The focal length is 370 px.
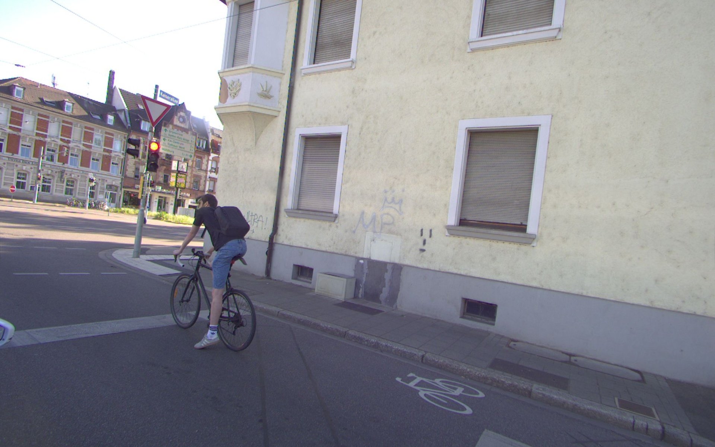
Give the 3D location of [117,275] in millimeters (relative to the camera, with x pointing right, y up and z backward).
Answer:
(-5122, -849, -7784)

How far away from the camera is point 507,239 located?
621 centimetres

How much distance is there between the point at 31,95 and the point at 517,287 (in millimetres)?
62034

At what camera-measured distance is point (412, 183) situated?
23.8 ft

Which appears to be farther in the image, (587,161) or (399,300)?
(399,300)

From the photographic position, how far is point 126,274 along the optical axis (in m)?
7.95

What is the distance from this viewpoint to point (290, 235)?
348 inches

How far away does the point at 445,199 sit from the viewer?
272 inches

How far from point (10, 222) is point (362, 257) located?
618 inches

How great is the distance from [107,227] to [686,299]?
875 inches

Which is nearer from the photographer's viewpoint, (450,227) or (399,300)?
(450,227)

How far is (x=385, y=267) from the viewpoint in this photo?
7.40 m

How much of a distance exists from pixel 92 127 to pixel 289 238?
185 ft

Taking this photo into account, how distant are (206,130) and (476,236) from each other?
234ft

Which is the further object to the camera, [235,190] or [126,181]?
[126,181]

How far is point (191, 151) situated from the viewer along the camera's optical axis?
36.3 ft

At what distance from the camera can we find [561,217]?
5903 mm

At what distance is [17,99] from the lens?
43.9m

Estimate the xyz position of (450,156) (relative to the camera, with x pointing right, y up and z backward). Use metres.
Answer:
(1.71, 1.39, -6.88)

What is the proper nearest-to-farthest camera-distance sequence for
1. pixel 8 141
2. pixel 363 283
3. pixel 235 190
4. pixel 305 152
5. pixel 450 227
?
1. pixel 450 227
2. pixel 363 283
3. pixel 305 152
4. pixel 235 190
5. pixel 8 141

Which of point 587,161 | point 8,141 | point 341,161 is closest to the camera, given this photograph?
point 587,161

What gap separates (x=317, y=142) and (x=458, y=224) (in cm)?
394

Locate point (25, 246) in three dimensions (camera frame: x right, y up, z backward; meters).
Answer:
(-8.80, -0.32, -9.68)
